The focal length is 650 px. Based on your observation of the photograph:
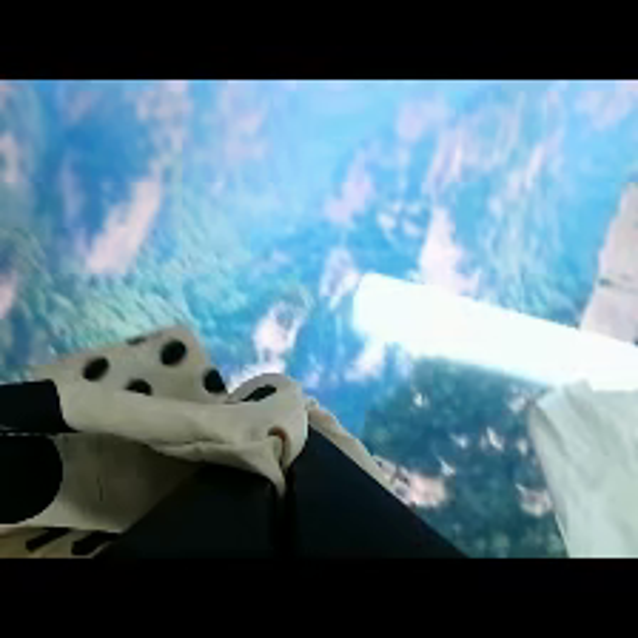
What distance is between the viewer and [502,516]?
1.875ft

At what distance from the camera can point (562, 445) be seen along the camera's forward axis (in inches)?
22.18

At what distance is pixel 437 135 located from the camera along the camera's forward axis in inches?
24.60

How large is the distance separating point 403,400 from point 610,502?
19.0 centimetres

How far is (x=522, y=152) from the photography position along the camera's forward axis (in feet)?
2.051

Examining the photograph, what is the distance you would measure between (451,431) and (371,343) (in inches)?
4.34

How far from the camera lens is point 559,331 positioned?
61.1 cm

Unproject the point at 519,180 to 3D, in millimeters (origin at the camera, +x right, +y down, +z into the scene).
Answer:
(232, -165, 626)

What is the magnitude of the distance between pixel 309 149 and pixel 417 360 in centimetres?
22.8

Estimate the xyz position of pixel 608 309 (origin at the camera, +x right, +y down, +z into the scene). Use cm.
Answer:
(30.8, -4.2, 60.8)

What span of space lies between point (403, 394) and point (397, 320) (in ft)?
0.238

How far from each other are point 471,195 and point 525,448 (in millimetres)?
244

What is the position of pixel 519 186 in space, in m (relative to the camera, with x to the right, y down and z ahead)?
(0.232, -0.160, 0.626)

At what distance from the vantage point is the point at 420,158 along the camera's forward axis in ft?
2.057

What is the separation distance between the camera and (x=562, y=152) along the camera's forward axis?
609mm

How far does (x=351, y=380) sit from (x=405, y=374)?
5.1cm

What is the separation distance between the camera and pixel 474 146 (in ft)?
2.053

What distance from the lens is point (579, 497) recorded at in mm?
549
